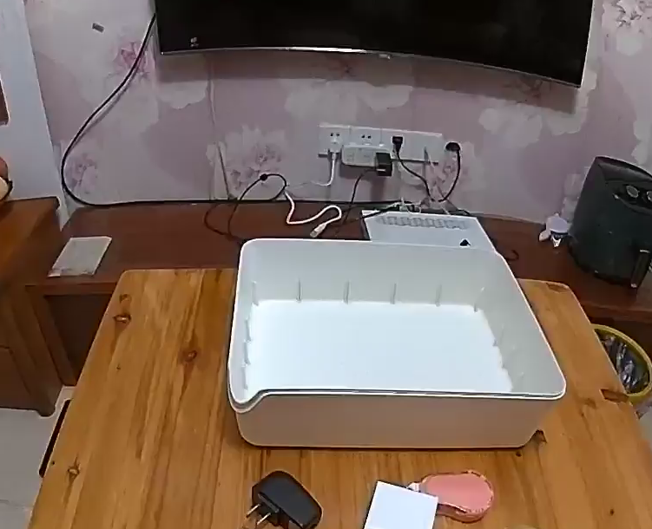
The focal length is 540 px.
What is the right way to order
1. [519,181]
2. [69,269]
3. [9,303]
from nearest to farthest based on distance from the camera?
[9,303], [69,269], [519,181]

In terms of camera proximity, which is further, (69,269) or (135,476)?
(69,269)

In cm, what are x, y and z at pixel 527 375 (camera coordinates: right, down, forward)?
(21.4, 10.5, 52.4)

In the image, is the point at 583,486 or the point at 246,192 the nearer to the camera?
the point at 583,486

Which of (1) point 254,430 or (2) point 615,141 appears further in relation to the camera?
(2) point 615,141

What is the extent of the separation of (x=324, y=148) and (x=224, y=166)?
276 millimetres

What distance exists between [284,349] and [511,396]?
10.10 inches

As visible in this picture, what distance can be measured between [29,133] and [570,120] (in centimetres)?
146.4

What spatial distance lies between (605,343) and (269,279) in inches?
40.69

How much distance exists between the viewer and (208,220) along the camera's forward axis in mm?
1408

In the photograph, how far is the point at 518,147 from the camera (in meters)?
1.436

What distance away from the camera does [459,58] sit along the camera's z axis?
4.088ft

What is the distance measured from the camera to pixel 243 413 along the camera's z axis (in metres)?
0.430

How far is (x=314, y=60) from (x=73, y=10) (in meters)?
0.624

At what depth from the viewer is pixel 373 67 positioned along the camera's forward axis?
4.304 ft

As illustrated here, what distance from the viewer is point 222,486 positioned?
1.406 feet

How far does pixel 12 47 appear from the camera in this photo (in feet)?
3.636

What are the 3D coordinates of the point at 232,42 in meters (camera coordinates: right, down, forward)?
(-0.201, -0.552, 1.210)

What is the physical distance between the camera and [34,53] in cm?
120.8

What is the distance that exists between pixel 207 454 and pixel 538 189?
134.9cm

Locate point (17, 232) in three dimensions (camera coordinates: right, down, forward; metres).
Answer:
(-0.735, -0.111, 1.147)

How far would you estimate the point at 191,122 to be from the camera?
1.371 metres

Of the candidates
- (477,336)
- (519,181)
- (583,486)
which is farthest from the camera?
(519,181)
